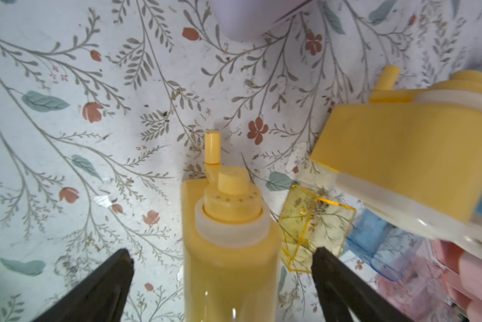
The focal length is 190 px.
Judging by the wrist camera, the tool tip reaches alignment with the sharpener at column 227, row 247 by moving up.
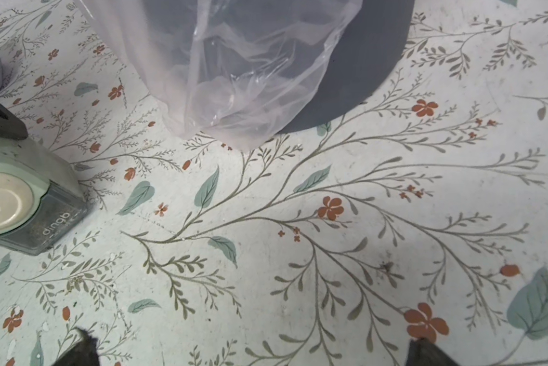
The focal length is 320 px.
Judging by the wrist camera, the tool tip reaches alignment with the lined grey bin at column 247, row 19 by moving up.
